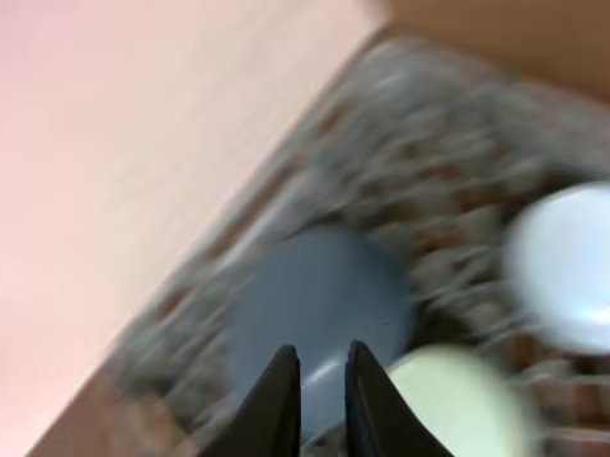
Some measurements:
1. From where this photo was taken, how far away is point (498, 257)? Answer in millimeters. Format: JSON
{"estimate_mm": 371}
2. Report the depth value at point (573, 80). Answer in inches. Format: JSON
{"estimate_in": 16.2}
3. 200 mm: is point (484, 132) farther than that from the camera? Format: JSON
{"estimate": true}
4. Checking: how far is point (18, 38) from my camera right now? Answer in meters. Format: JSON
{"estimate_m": 0.395}
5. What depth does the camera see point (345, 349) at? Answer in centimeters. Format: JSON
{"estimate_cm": 30.8}
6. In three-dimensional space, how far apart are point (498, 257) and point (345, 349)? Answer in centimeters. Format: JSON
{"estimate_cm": 17.2}
